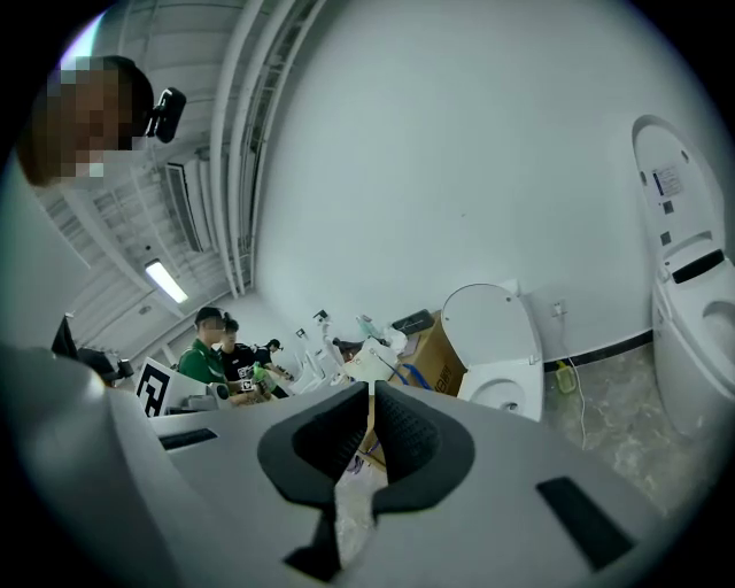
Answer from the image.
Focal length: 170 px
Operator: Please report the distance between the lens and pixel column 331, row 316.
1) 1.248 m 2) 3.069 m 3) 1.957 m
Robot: 3
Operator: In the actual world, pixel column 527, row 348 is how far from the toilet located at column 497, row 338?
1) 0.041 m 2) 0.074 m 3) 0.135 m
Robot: 3
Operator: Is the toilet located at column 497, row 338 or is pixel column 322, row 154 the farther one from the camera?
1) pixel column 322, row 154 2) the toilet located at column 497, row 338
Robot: 1
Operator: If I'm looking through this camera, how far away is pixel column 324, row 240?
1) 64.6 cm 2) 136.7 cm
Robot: 2
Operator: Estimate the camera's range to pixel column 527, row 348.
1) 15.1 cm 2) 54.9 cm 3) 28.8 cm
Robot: 2
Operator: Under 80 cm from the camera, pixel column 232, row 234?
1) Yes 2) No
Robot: 2
